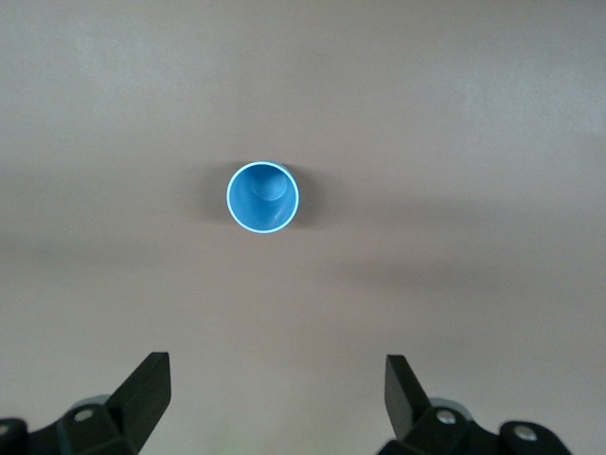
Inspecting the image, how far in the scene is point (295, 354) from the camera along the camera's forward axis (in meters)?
0.577

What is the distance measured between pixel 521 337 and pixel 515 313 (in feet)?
0.154

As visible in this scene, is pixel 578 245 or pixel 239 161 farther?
pixel 578 245

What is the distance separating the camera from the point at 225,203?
0.505 metres

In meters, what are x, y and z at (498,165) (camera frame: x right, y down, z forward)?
(0.264, -0.087, 0.498)

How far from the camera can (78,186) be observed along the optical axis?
494 mm

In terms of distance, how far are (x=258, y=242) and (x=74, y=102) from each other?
0.296 m

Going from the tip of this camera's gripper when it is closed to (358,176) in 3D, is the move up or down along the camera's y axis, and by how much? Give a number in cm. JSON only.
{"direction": "up", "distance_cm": 13.1}

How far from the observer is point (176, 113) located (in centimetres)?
47.0

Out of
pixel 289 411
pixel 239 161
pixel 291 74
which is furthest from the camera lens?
pixel 289 411

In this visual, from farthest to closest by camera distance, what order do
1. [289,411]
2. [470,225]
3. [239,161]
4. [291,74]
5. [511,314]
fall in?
[289,411] → [511,314] → [470,225] → [239,161] → [291,74]

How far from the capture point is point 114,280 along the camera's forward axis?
534 millimetres

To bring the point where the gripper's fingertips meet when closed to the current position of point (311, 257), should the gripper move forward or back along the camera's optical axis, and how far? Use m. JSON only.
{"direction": "forward", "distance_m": 0.367}

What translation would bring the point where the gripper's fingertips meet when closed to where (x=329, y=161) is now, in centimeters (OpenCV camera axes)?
(4.4, -15.0, 32.8)

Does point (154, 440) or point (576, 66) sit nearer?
point (576, 66)

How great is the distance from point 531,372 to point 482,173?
0.349 meters

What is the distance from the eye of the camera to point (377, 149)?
1.603ft

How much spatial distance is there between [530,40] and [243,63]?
0.360m

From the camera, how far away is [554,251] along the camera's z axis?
53.6cm

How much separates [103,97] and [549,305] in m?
0.703

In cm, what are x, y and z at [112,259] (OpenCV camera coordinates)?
(-27.8, 4.4, 52.5)

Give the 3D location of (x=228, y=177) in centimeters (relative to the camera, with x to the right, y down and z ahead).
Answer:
(-10.4, -6.9, 49.6)

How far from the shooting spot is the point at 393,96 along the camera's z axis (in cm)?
47.0

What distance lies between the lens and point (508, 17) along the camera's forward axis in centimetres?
44.7

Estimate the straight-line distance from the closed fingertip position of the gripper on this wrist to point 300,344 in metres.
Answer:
0.426

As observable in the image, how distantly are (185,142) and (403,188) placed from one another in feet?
0.984
